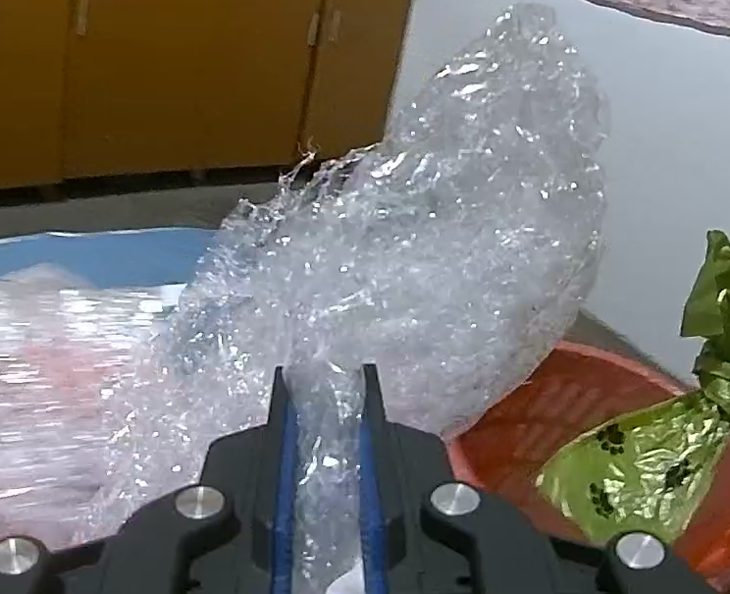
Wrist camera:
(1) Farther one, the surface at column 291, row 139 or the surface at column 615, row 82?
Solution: The surface at column 291, row 139.
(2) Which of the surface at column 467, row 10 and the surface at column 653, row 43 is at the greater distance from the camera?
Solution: The surface at column 467, row 10.
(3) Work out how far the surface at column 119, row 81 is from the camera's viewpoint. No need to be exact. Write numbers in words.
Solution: One hundred forty-eight centimetres.
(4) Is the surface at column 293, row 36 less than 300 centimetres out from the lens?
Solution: Yes.
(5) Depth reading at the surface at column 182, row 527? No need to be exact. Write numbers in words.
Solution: Seven centimetres.
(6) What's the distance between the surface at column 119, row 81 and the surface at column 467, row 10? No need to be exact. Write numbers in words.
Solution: One hundred nine centimetres.
